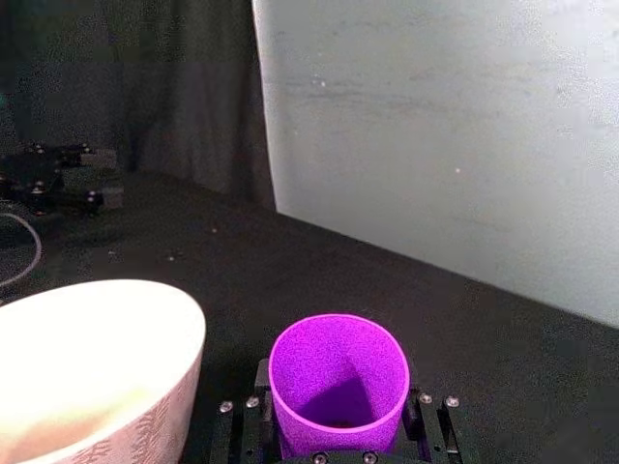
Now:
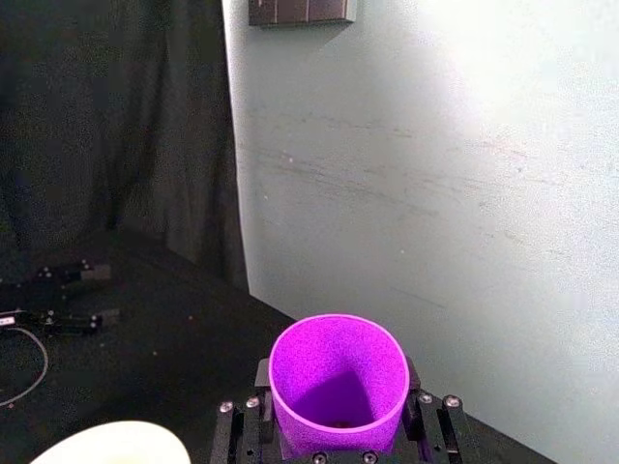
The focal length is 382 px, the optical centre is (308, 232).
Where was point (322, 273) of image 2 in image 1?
[362, 210]
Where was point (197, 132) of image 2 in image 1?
[220, 62]
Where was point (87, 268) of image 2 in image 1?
[87, 151]
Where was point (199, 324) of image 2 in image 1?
[223, 235]
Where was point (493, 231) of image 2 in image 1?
[575, 123]
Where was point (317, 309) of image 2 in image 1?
hidden
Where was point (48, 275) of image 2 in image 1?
[40, 152]
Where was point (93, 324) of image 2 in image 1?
[90, 198]
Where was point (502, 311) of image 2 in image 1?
[587, 225]
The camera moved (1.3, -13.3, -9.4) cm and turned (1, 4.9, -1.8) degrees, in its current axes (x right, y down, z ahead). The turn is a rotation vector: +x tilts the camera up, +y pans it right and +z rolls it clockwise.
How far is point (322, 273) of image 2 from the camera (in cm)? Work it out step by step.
In image 1: (362, 210)
Lens distortion: small
Corrected for the turn = (362, 210) rotated by (-1, -4.9, 1.8) degrees = (330, 218)
Parallax in y = 218 − 273 = -55 px
Pixels from centre = 218 − 232 = -14 px
Depth = (focal length × move down − pixels from centre × move ahead) / parallax = (382 × (-13.3) − (-14) × (-9.4)) / (-55) = (-5080.6 − 131.6) / (-55) = -5212.2 / (-55) = 94.8 cm
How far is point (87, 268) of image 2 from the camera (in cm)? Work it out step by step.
In image 1: (87, 151)
Lens distortion: small
Corrected for the turn = (87, 151) rotated by (-1, -4.9, 1.8) degrees = (45, 146)
Parallax in y = 146 − 268 = -122 px
Pixels from centre = 146 − 232 = -86 px
Depth = (focal length × move down − pixels from centre × move ahead) / parallax = (382 × (-13.3) − (-86) × (-9.4)) / (-122) = (-5080.6 − 808.4) / (-122) = -5889 / (-122) = 48.3 cm
